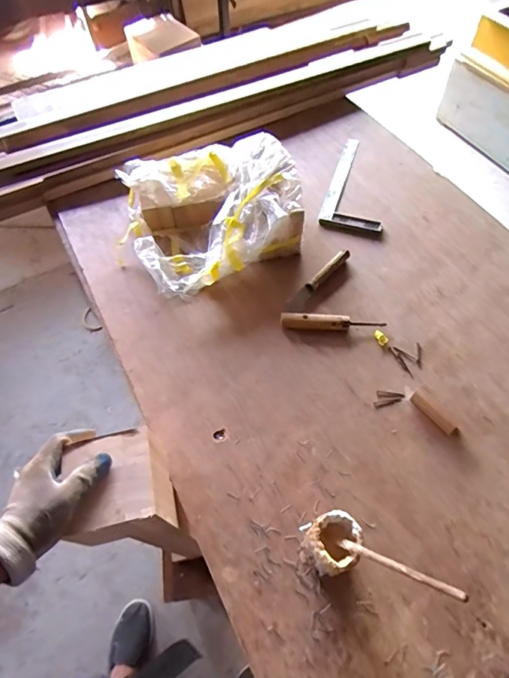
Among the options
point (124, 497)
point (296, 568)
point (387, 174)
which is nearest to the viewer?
point (124, 497)

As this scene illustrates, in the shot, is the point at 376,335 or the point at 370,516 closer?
the point at 370,516

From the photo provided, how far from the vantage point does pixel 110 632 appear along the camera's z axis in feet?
3.78

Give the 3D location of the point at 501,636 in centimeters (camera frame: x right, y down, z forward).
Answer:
(31.5, 38.0, 54.0)

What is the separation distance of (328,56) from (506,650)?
1.33m

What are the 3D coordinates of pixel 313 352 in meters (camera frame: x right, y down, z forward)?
(0.105, 0.023, 0.754)

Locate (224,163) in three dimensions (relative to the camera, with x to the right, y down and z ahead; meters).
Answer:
(-0.065, -0.374, 0.901)

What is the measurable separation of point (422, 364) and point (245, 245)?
0.39 meters

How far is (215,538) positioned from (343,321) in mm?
415

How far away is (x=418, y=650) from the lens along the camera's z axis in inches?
20.83

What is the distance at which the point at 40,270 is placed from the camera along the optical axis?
6.688 ft

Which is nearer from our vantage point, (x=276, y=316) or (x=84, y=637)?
(x=276, y=316)

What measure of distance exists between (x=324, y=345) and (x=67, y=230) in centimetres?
62.7

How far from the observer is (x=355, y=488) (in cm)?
63.3

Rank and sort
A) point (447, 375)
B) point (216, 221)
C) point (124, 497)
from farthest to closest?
point (216, 221), point (447, 375), point (124, 497)

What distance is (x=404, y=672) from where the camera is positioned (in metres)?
0.52

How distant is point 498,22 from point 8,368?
2574 mm

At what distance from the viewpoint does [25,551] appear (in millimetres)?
444

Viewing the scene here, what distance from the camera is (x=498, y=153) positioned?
2020 millimetres

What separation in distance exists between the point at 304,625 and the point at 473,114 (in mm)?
2321

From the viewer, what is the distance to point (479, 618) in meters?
0.55

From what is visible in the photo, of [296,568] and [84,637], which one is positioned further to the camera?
[84,637]

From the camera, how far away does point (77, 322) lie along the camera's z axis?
180.6cm
